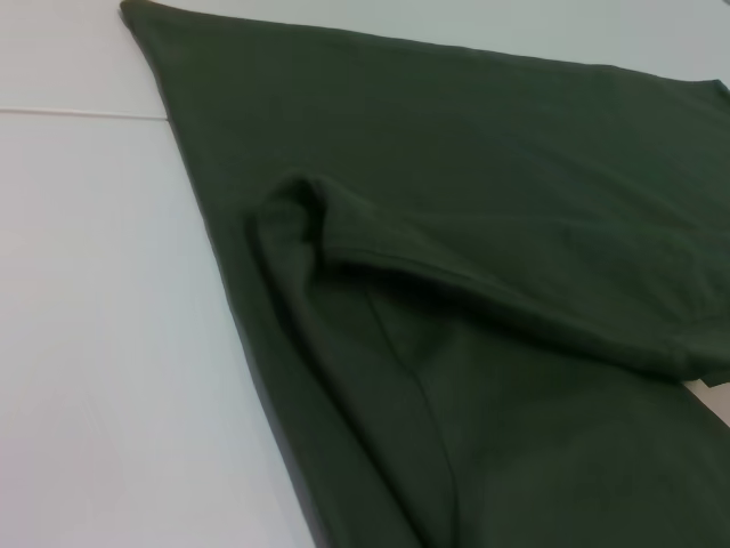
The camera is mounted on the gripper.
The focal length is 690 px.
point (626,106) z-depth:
56.2 cm
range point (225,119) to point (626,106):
34.9 cm
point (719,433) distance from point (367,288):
16.6 cm
